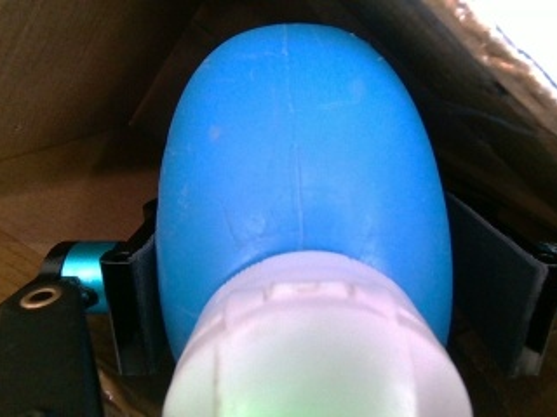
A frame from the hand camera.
Question: Which would the camera see as farther away: the spot at pixel column 201, row 52 or the spot at pixel column 16, row 125?
Answer: That's the spot at pixel column 201, row 52.

Question: For this image, determine the depth of the spot at pixel column 33, row 225. [m]
Answer: Somewhere near 0.102 m.

Question: How far into the scene is the spot at pixel column 455, row 106, counting from the camera? [m]
Answer: 0.075 m or so.

Question: Give me the depth of the spot at pixel column 437, row 58. [m]
Answer: It's 0.071 m away.

Question: Give me the range from the camera to the spot at pixel column 496, row 171. [m]
Answer: It's roughly 0.089 m from the lens.

Question: The spot at pixel column 521, row 132 is how far from the camera? [m]
Answer: Approximately 0.069 m.

